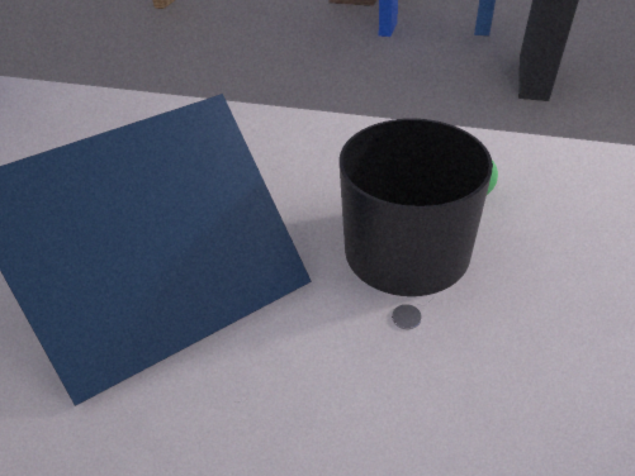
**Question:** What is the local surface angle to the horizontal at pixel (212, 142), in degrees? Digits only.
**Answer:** 46

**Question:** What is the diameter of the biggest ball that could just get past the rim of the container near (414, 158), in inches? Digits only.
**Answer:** 4

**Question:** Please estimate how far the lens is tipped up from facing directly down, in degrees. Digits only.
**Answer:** 46

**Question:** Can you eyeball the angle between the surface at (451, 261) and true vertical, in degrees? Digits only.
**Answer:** 1

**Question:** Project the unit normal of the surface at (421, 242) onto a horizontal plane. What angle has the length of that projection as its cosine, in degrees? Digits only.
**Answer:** 1

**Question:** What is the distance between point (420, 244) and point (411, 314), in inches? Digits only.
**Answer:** 2

